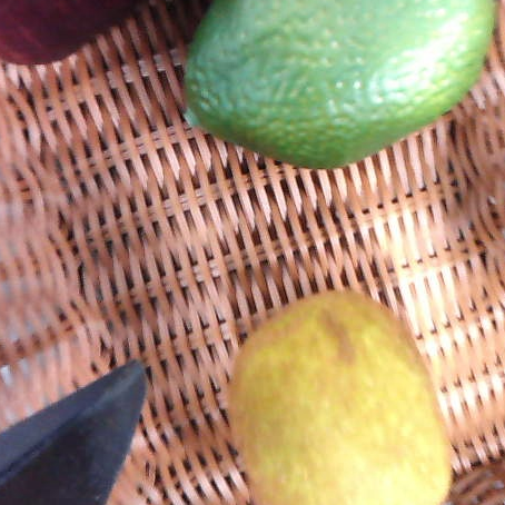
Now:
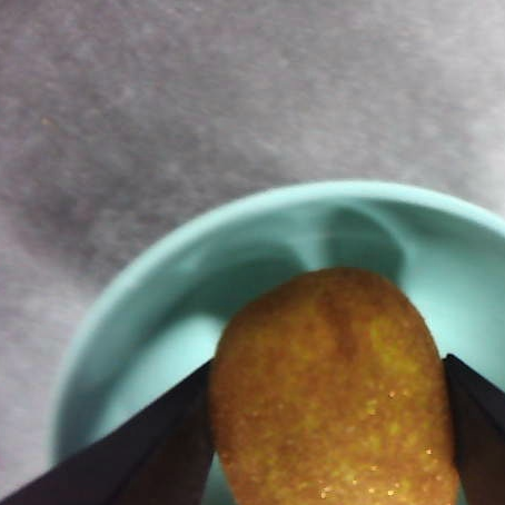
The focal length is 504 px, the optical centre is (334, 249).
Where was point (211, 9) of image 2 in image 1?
out of view
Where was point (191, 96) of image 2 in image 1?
out of view
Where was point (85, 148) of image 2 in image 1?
out of view
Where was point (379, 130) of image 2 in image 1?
out of view
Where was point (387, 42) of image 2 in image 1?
out of view
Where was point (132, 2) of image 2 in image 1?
out of view
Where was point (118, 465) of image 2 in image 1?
on the gripper
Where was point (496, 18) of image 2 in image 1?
out of view
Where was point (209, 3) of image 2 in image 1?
out of view
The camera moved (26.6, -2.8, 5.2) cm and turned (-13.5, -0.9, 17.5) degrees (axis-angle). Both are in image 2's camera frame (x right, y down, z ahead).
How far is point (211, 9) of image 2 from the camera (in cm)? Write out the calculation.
In image 1: out of view, so can't triangulate
Depth by eye ≈ 13.7 cm
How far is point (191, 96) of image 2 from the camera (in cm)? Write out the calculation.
In image 1: out of view, so can't triangulate
Depth by eye ≈ 14.1 cm
